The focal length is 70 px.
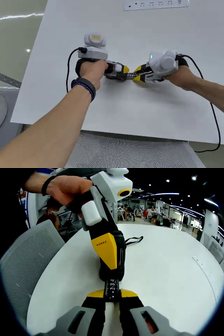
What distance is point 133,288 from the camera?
0.13 meters

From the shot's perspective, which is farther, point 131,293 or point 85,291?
point 85,291

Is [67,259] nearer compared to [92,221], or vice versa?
[92,221]

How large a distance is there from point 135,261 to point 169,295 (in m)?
0.13

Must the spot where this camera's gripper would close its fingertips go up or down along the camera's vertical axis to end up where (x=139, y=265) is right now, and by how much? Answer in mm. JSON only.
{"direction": "up", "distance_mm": 35}

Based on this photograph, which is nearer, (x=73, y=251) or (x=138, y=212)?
(x=73, y=251)

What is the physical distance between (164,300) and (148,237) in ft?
0.98

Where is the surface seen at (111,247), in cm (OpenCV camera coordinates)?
(-0.3, -1.0, 10.0)

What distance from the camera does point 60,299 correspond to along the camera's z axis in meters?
0.10

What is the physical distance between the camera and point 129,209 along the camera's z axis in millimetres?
3651

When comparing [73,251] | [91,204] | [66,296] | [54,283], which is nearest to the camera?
[91,204]

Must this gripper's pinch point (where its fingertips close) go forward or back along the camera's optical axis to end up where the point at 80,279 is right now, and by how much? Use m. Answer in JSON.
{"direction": "forward", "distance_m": 0.026}

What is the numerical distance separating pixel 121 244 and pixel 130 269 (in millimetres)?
73

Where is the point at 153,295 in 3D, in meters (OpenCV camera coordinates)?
(0.079, 0.079, 0.113)

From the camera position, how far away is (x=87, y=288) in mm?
132

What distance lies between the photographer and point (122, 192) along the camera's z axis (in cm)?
10.2

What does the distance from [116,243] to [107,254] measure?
36 millimetres

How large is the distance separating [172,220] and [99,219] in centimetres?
537.6

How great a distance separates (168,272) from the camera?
0.15 metres

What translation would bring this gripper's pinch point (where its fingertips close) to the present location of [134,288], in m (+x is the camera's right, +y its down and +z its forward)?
(0.038, 0.004, 0.006)

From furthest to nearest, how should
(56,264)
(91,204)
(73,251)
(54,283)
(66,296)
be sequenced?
(73,251) > (56,264) > (54,283) > (66,296) > (91,204)

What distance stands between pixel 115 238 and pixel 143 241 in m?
0.21

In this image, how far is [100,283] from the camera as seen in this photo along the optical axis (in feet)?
0.47

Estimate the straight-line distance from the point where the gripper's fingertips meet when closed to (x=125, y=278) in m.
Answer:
0.04

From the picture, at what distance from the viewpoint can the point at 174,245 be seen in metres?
0.27

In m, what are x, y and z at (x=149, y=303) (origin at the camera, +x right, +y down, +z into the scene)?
(0.066, 0.088, 0.101)

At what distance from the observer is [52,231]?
0.25 m
